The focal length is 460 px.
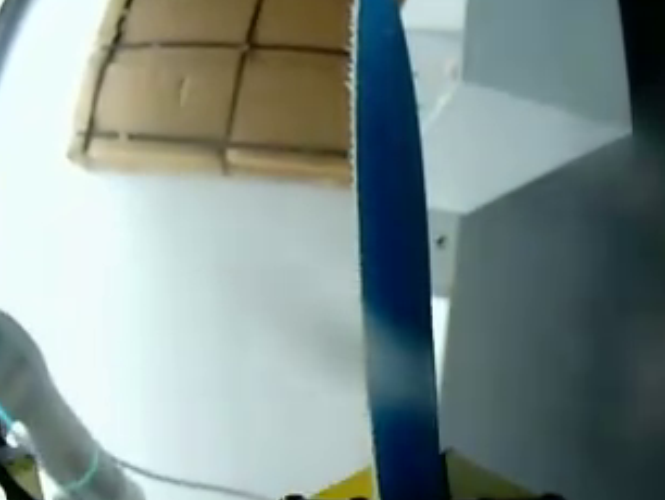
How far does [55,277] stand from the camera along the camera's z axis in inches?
56.92

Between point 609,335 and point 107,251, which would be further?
point 107,251

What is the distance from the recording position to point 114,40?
1.408m

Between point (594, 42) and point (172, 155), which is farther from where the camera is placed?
point (172, 155)

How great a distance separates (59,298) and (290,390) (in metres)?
0.894

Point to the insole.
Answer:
[398, 322]

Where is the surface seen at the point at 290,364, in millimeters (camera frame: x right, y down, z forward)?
(-142, 359, 1445)

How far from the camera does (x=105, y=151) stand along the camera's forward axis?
4.547 ft

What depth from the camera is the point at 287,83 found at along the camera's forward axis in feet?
4.572

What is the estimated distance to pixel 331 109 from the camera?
1385 mm

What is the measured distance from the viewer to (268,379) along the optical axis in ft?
4.717

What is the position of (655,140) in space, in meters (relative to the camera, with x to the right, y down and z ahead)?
(0.217, -0.083, 0.256)

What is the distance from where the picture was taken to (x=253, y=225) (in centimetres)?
147.3

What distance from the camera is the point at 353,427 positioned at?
4.745 feet

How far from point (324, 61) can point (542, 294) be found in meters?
1.207

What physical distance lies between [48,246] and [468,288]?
58.87 inches

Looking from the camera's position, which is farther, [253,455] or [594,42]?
[253,455]

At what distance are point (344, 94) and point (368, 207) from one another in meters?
1.394
